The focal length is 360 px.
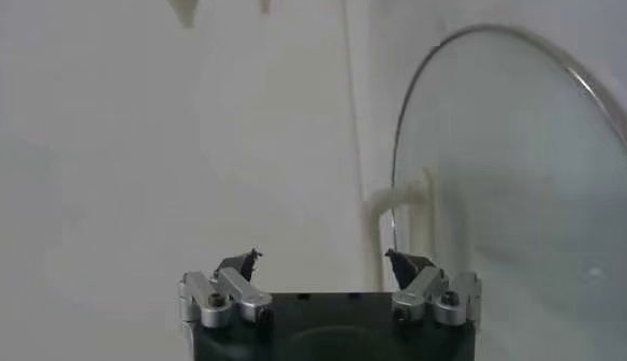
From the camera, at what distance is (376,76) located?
0.436 metres

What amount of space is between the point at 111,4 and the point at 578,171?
63.8 centimetres

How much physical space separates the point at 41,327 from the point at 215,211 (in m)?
0.303

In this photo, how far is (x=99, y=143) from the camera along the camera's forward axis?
53.1 centimetres

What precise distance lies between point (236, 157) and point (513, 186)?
0.440 metres

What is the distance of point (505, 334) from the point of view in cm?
21.5

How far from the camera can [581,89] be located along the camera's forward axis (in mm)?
153

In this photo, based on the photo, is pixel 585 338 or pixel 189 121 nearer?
pixel 585 338

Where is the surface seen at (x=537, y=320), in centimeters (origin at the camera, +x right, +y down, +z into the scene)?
(11.8, 7.4, 18.8)

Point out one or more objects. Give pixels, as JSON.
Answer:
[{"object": "glass lid", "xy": [518, 192]}]

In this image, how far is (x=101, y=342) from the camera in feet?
1.718

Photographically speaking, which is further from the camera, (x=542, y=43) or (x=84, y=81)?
(x=84, y=81)

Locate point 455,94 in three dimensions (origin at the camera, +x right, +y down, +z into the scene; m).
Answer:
(0.099, -0.061, 0.251)

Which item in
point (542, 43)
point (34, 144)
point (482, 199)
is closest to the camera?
point (542, 43)

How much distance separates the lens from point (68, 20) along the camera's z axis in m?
0.529

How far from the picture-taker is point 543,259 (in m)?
0.181

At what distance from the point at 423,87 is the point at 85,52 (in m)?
0.515

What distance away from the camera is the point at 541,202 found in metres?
0.180
